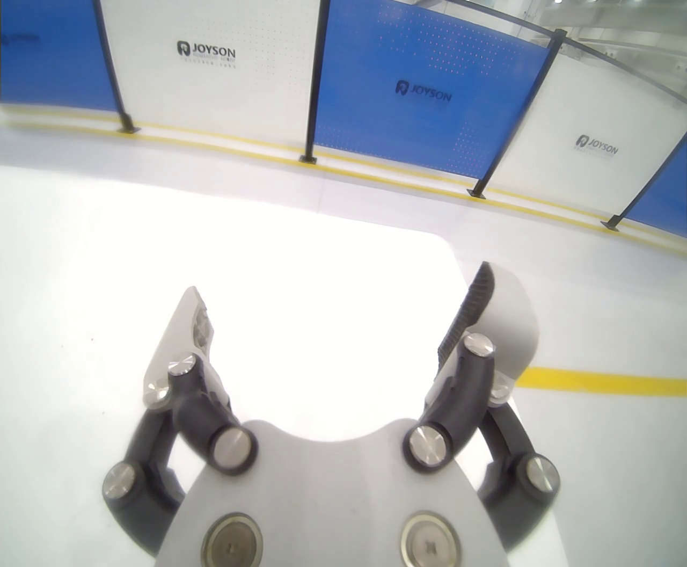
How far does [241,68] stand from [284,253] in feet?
6.743

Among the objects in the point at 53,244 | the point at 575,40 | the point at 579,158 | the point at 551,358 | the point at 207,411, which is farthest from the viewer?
the point at 579,158

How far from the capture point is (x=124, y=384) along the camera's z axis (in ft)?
0.642

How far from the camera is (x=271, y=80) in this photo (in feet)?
5.821

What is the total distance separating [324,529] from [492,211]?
2504mm

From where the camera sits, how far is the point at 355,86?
1759 mm

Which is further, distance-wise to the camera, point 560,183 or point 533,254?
point 560,183

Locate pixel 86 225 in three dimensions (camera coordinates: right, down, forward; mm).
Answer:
(-316, -59, 314)

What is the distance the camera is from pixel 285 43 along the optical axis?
1622 millimetres

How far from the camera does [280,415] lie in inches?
7.82

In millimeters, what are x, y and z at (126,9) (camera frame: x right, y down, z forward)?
(-1361, -1716, 1496)

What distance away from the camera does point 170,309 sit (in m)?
0.250

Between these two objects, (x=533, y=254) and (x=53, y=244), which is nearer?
(x=53, y=244)

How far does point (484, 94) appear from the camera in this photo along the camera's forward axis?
174.5cm

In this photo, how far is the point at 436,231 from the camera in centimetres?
175.3

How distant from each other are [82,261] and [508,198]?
279.0 cm

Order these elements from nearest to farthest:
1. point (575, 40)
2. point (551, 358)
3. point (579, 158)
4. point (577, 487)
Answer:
point (577, 487)
point (551, 358)
point (575, 40)
point (579, 158)

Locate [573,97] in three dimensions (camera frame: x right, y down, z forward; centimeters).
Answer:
(173.7, -127.0, 170.9)

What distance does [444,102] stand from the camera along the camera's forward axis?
1.795 meters

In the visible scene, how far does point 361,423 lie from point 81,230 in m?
0.393

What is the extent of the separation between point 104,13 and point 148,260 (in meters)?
2.480

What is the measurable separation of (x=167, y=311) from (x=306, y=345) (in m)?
0.139

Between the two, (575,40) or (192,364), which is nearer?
(192,364)
